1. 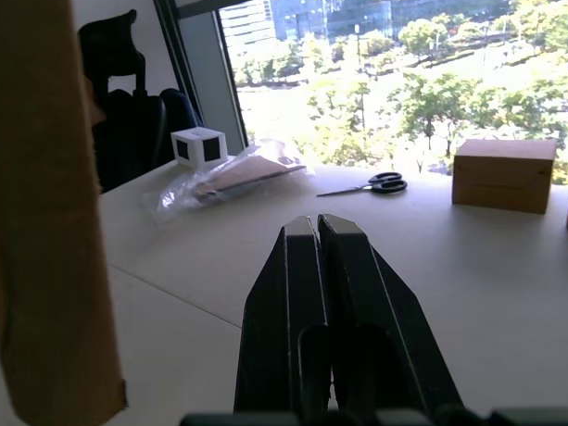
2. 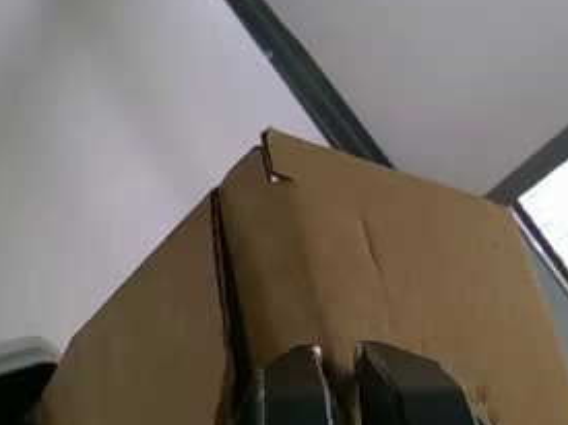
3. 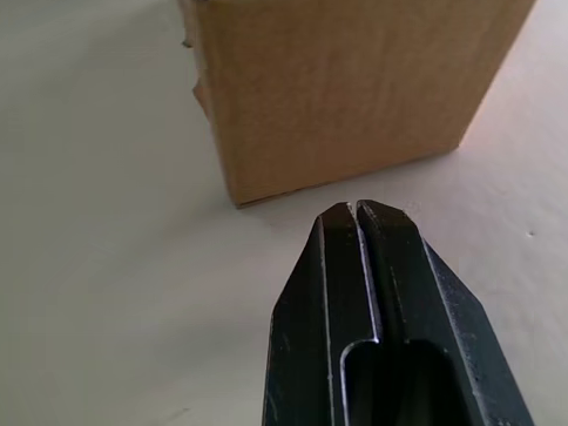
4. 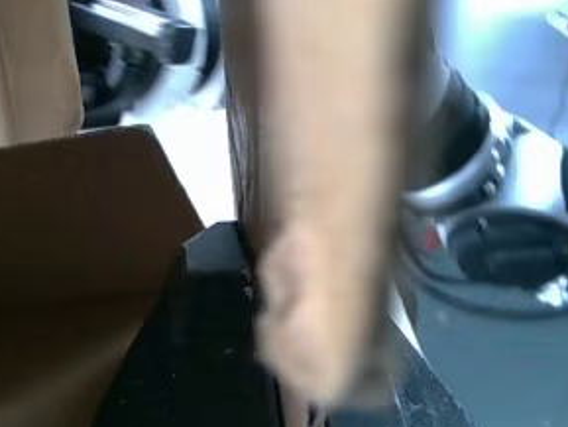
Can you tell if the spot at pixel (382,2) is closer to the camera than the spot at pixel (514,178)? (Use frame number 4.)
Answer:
yes
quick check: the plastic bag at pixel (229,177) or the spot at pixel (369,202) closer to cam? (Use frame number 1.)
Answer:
the spot at pixel (369,202)
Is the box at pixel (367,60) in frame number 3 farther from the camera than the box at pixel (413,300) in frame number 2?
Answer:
no
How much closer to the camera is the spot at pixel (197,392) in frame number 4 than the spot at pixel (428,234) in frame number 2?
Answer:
2.7 inches
